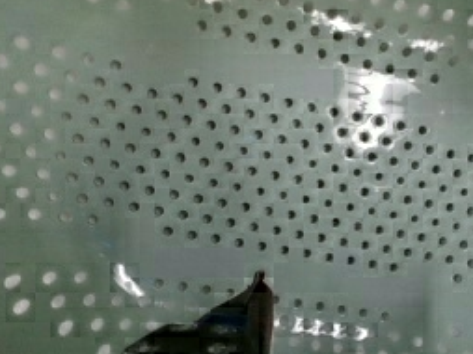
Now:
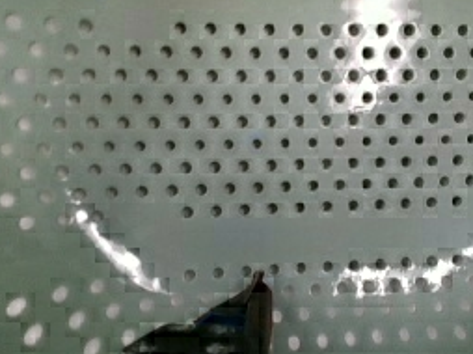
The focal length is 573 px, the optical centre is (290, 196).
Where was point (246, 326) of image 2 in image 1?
on the gripper
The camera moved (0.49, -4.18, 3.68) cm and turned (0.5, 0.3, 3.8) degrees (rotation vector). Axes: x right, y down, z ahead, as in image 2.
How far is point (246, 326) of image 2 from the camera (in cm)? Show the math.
Match in image 1: it moves with the camera, so can't triangulate
Estimated depth ≈ 12.6 cm
